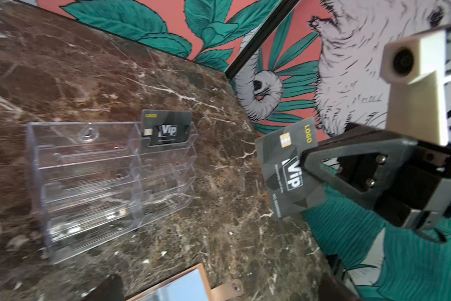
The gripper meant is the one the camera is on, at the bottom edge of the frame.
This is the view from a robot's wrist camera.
Which way should you move, and how far in each direction, so you point directly at the black credit card at pixel (165, 125)? (in cm) Round it. Return JSON. Positive means left and up. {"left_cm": 8, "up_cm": 1}
Distance, please: fingertips to the dark grey card at pixel (294, 189). (in cm) Round it. Return JSON. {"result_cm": 13}
